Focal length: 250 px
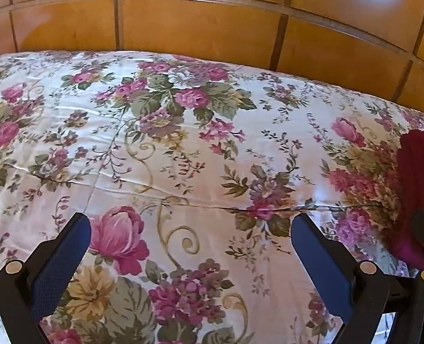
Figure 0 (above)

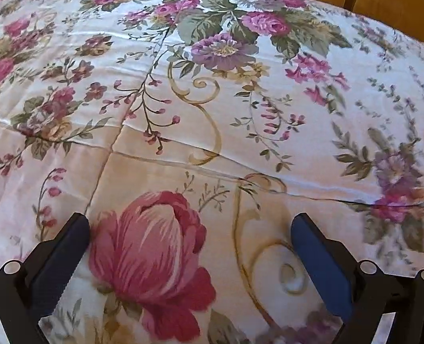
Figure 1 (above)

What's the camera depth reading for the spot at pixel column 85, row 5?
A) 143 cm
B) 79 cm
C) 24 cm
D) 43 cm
C)

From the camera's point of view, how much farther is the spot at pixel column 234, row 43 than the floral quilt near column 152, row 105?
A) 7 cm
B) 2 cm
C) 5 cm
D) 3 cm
C)

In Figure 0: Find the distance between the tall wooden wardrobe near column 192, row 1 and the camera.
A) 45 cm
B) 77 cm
A)

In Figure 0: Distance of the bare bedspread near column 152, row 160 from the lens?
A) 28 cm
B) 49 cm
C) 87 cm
A)

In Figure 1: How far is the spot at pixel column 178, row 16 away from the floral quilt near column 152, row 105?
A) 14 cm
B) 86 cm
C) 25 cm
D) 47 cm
A)

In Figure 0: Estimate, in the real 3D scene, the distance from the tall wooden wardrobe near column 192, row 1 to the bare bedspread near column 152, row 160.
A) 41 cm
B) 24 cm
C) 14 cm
A)

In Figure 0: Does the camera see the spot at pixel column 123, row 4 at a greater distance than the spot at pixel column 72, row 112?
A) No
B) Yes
B)

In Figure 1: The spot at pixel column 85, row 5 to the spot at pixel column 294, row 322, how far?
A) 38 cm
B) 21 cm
A)

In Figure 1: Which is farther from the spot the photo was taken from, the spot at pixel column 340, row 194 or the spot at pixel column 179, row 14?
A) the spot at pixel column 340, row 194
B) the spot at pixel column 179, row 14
B)

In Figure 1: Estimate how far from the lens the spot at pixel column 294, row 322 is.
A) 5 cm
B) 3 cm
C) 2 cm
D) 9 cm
D)

